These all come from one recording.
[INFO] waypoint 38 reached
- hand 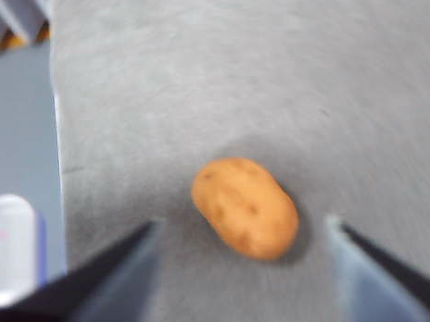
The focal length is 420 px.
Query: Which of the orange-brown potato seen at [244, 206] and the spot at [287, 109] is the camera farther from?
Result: spot at [287, 109]
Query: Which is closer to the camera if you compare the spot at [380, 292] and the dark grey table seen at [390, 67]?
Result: spot at [380, 292]
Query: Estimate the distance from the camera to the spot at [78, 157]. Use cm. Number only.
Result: 39.6
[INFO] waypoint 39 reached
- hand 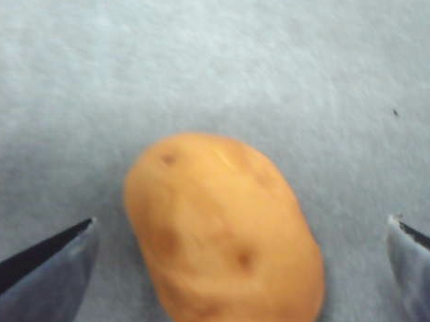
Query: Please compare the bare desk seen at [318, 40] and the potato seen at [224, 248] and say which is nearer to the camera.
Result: potato
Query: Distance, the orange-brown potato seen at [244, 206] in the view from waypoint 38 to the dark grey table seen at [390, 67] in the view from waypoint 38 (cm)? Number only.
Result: 21.5
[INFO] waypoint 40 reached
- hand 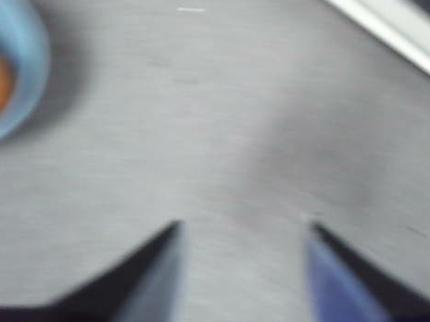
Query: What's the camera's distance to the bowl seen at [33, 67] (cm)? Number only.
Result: 27.2
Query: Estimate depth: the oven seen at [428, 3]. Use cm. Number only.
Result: 30.6
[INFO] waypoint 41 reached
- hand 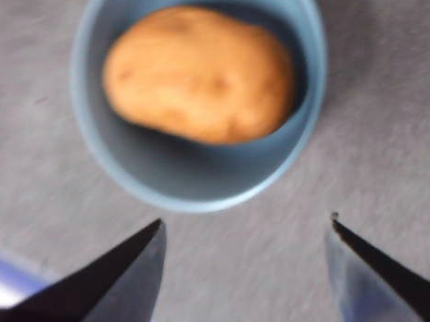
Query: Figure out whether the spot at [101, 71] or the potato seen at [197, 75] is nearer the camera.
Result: potato seen at [197, 75]
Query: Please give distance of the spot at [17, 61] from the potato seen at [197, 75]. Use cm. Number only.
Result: 16.4
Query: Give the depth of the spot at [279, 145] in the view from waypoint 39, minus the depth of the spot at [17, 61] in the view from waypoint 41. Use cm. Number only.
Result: -7.8
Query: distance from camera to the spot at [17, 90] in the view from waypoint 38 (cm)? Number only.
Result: 141.6
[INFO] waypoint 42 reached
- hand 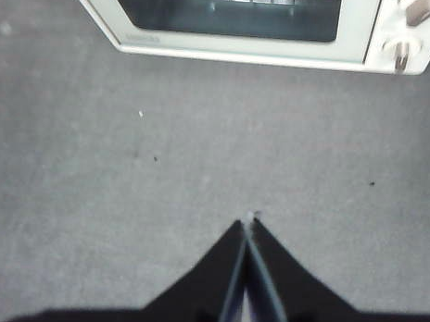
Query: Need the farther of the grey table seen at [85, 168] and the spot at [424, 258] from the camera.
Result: grey table seen at [85, 168]
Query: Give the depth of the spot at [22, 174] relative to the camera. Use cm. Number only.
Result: 51.7
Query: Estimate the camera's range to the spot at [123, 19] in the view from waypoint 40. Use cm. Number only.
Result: 33.6
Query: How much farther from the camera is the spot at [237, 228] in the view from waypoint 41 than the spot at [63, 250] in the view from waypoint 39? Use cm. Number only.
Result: 13.3
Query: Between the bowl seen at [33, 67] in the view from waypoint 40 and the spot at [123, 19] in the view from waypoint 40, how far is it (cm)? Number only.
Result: 9.3
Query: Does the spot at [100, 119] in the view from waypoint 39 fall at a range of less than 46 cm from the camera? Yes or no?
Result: Yes
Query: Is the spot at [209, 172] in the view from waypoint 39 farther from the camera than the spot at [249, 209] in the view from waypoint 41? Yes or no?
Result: No
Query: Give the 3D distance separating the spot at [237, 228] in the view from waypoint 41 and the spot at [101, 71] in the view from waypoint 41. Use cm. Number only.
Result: 11.2
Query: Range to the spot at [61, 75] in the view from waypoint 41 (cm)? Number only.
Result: 27.3
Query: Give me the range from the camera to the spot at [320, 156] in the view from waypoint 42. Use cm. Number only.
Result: 45.9
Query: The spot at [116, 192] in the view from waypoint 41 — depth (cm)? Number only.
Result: 27.0
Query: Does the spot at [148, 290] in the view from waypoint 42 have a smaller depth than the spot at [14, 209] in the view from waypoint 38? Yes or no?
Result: No
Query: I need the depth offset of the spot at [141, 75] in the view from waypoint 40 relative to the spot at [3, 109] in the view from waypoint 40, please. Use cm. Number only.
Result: 5.8
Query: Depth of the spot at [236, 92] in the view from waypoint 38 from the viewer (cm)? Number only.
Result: 40.5
